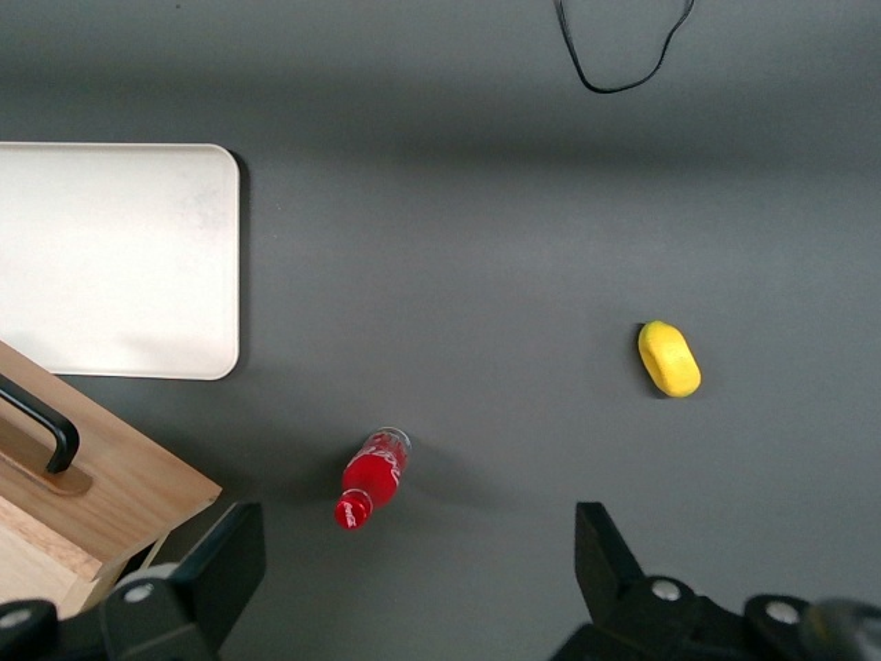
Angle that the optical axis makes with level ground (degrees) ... 85 degrees
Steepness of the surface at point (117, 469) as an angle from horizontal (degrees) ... 86 degrees
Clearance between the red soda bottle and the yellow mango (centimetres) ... 26.5 centimeters
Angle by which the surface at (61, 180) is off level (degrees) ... 1 degree
